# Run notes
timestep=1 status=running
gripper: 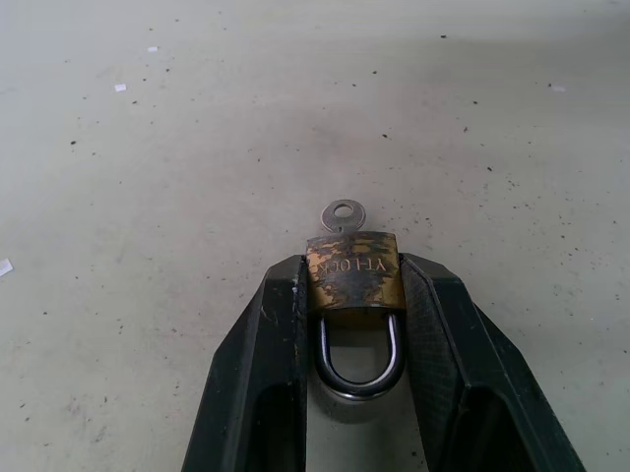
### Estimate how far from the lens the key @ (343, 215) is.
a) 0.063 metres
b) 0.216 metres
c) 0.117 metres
c

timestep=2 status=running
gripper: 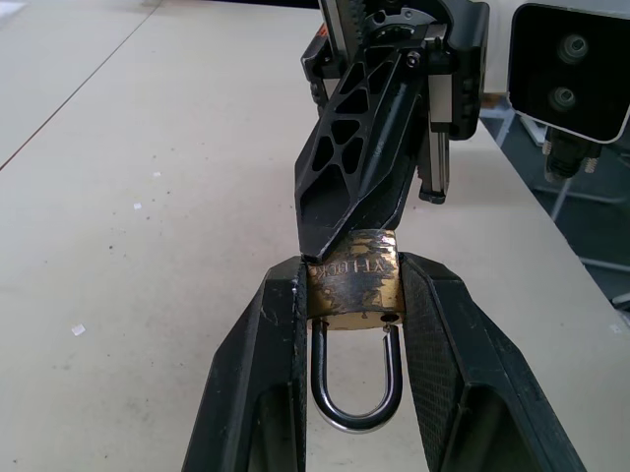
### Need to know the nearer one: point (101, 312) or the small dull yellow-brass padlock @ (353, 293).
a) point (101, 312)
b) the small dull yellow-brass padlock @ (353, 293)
b

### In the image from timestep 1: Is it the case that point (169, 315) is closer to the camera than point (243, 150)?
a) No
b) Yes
b

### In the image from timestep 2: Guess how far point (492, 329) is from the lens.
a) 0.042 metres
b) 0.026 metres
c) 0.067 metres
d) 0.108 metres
c

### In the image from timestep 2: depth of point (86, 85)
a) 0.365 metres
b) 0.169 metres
a

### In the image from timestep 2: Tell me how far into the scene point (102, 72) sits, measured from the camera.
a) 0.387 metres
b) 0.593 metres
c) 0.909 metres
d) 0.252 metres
a

